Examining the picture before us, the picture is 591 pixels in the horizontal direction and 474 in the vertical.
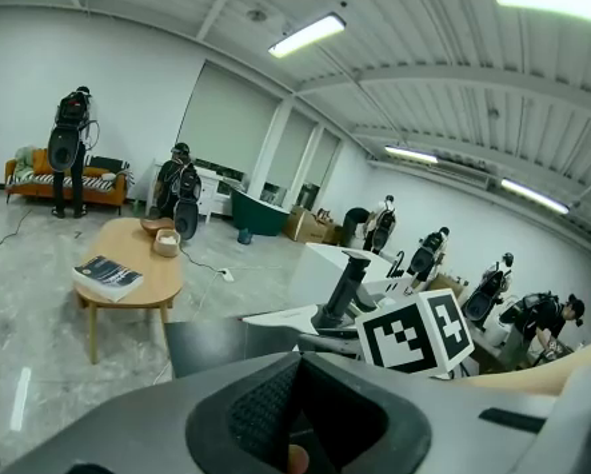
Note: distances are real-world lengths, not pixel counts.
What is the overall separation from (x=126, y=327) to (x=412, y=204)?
516.2 cm

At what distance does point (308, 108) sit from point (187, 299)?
4.13 metres

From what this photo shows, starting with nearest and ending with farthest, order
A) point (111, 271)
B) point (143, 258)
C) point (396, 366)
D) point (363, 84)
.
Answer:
point (396, 366)
point (111, 271)
point (143, 258)
point (363, 84)

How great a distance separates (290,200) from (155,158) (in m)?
2.78

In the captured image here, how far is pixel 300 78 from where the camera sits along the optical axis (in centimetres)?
312.0

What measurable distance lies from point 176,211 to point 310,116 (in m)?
3.38

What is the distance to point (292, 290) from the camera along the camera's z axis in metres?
1.95

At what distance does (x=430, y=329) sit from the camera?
125mm

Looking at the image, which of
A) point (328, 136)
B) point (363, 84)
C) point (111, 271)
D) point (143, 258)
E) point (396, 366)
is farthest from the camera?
point (328, 136)

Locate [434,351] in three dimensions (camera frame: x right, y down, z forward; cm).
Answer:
(10.4, 8.3, 11.7)

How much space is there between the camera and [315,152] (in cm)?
444.8

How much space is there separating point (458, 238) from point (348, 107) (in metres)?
3.41

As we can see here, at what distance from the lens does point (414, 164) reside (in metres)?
4.24

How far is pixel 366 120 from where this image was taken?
3827mm

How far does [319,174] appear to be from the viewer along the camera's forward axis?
15.650 feet

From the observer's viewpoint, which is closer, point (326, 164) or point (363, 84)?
point (363, 84)

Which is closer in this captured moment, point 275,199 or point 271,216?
point 271,216

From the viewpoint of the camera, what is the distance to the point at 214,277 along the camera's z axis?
69.96 inches

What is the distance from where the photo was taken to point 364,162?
198.85 inches

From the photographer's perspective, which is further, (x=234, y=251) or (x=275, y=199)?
(x=275, y=199)

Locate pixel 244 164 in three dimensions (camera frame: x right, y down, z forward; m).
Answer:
(-0.962, -1.388, 3.722)

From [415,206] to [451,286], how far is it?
1.97 meters

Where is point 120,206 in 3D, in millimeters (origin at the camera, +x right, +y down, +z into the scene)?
(-2290, -452, 2171)
